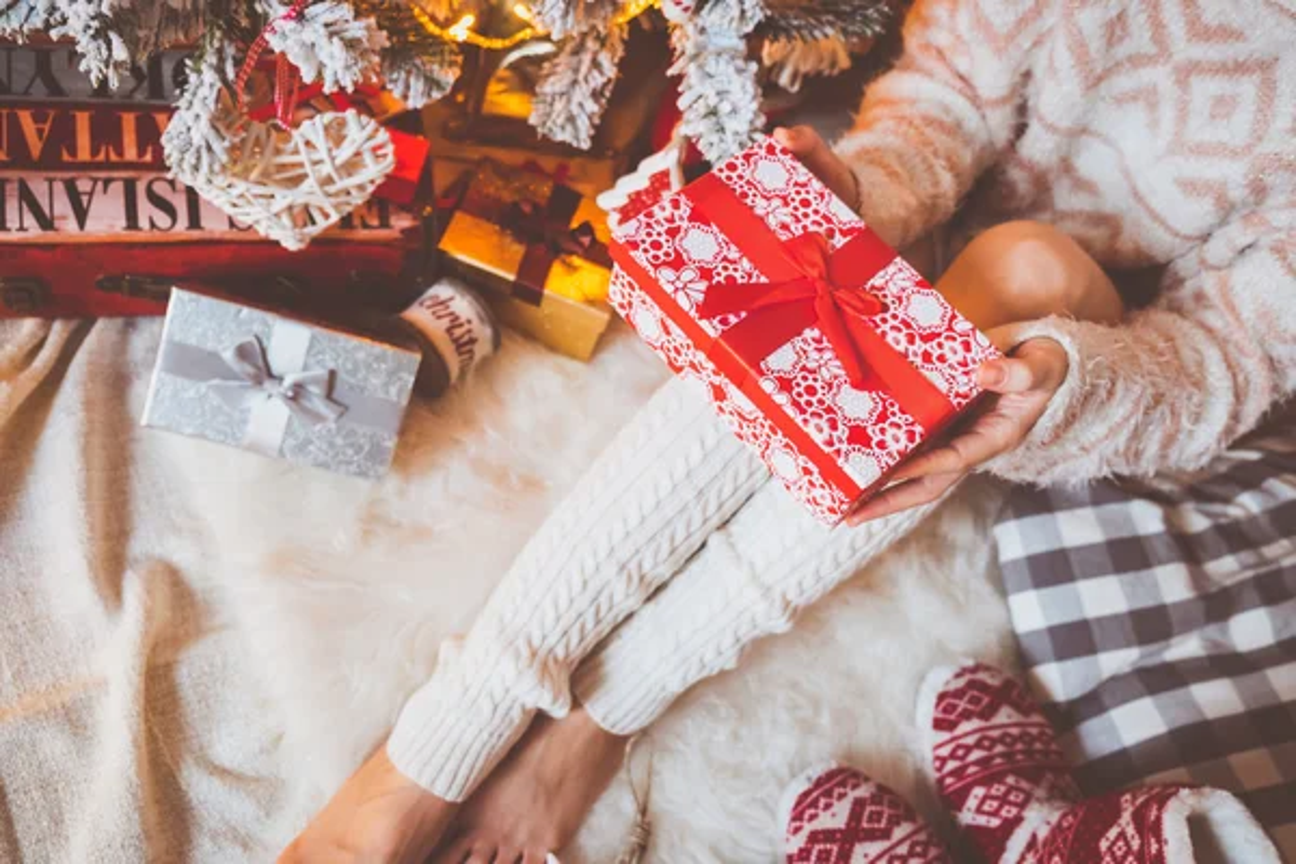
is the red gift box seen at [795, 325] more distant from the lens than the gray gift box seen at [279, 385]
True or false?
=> false
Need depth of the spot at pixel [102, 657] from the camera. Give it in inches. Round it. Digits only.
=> 36
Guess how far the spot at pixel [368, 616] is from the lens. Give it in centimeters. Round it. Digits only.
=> 97
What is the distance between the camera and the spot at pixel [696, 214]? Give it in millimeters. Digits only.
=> 788
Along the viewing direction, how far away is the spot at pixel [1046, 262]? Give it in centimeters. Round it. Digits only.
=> 89
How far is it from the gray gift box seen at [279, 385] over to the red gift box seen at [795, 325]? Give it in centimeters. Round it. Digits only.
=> 41
